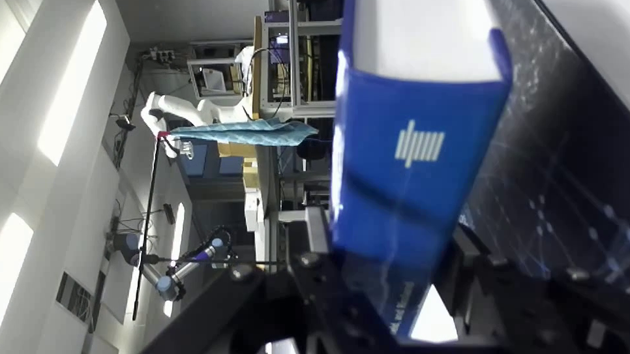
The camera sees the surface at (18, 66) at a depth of 2.46 m.
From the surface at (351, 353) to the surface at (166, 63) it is 5.19 m.
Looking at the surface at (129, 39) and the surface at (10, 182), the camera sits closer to the surface at (10, 182).
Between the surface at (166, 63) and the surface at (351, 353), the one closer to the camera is the surface at (351, 353).
